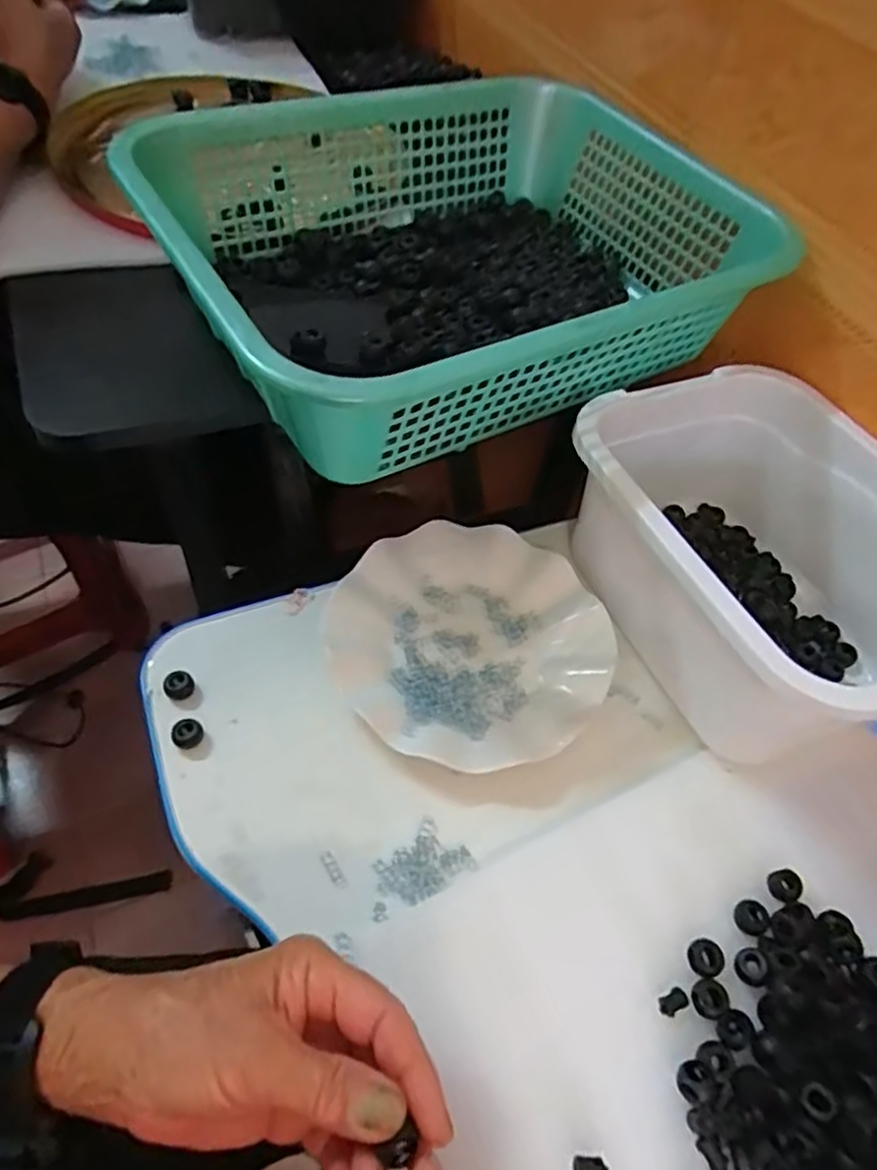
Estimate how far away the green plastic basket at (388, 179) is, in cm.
47.7
